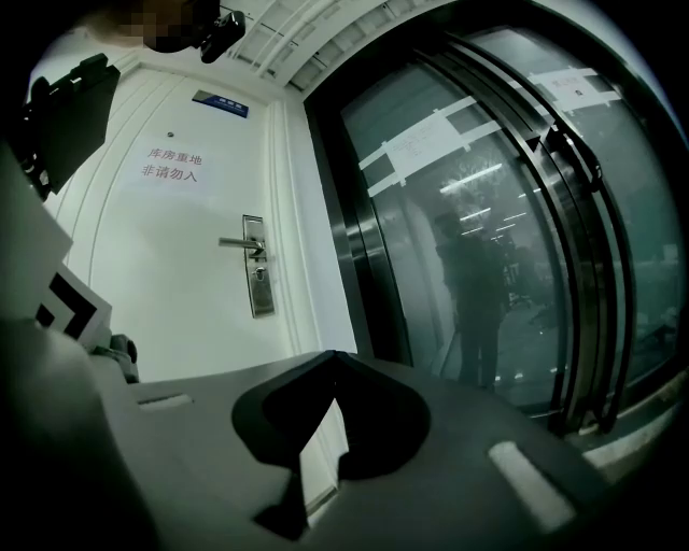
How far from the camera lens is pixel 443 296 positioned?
0.56 metres

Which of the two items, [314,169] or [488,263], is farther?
[314,169]

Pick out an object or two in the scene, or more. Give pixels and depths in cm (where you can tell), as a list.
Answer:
- blue plaque [221,102]
- handle [238,244]: 39.0 cm
- key [257,274]: 46.0 cm

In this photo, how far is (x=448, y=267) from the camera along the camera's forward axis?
0.54 m

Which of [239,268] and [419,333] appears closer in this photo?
[239,268]

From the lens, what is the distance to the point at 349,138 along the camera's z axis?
0.81 meters

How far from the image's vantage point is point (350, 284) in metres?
0.68

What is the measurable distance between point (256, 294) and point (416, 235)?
2.029ft

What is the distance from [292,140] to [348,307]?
2.895 feet

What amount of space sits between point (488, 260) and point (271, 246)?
0.74 metres

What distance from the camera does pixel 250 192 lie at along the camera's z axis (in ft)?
1.68

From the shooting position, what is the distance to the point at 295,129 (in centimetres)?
73.3

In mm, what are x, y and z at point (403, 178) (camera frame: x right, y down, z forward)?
(268, -414, 633)

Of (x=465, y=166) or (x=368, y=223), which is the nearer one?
(x=465, y=166)

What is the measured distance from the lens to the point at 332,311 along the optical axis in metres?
0.60

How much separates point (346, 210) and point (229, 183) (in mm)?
498

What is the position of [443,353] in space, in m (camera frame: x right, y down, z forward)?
(0.403, 0.329, 0.549)

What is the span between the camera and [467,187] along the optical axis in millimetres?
471
